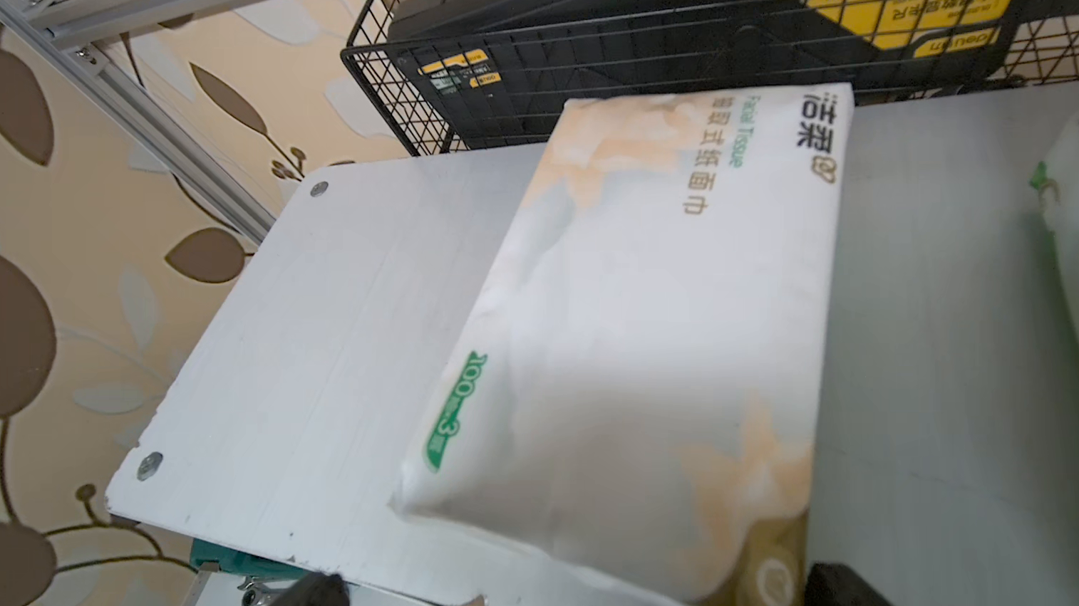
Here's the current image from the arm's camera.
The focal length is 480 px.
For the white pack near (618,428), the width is eighty millimetres.
